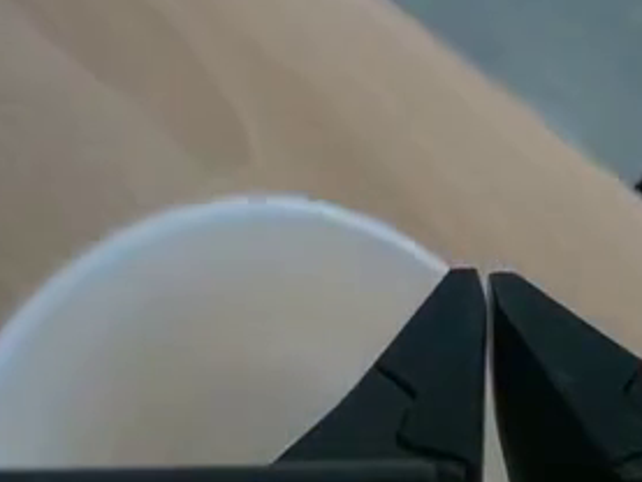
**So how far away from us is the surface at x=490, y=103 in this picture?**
Maybe 228 millimetres.

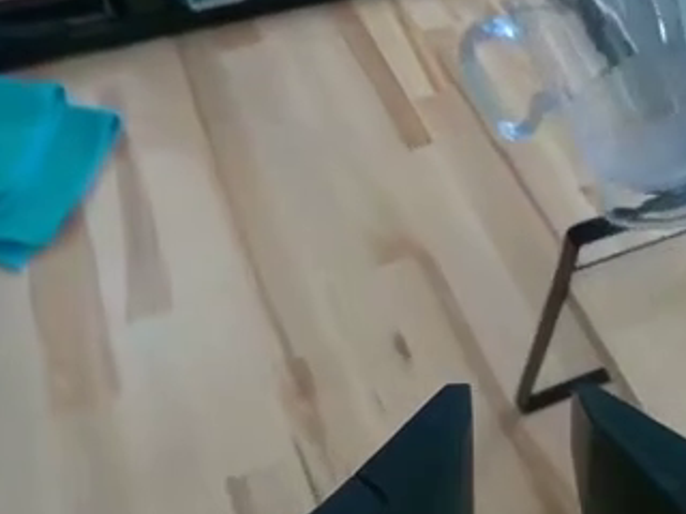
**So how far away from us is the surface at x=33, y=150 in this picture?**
Maybe 568 millimetres.

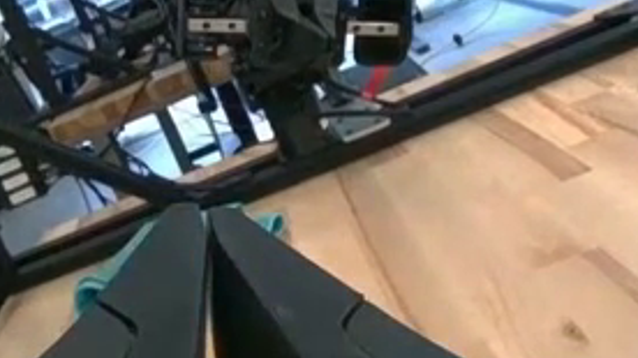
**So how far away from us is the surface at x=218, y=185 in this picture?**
Maybe 796 millimetres.

